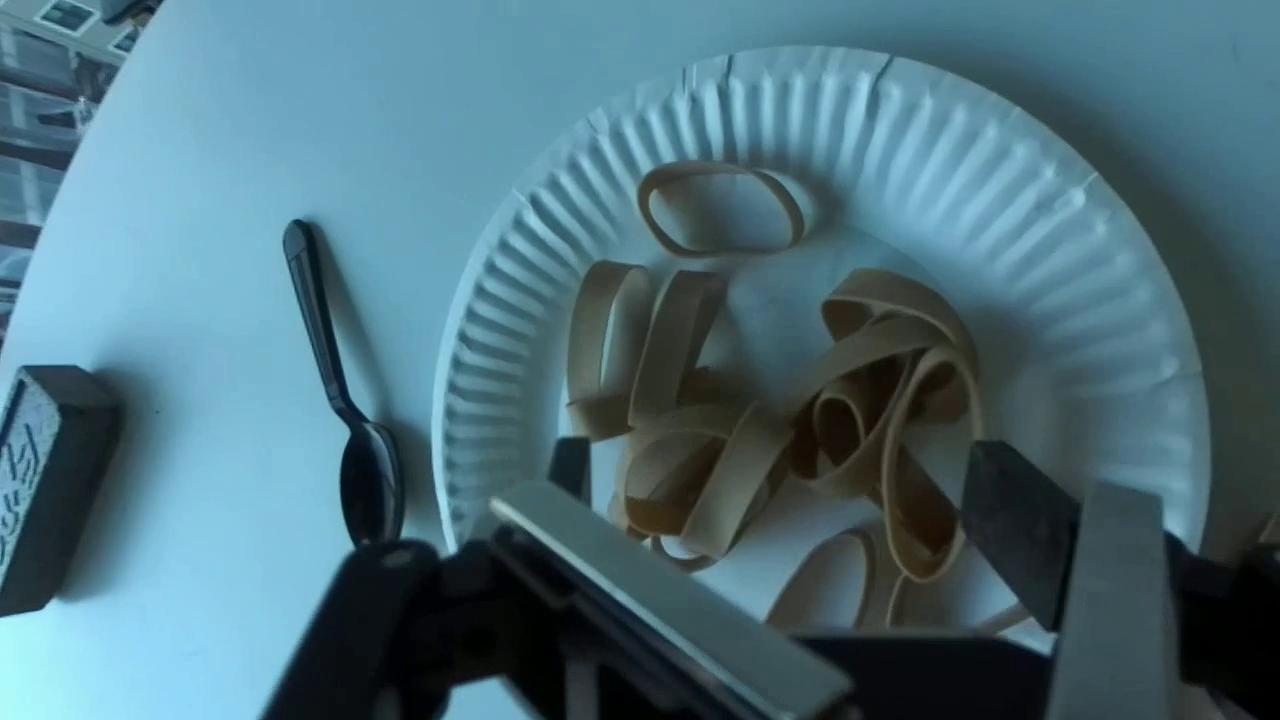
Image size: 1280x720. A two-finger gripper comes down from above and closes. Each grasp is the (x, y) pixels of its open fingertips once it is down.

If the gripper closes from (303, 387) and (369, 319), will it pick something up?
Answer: Yes

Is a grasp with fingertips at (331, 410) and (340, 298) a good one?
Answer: No

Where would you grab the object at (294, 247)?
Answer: [[314, 383], [364, 353]]

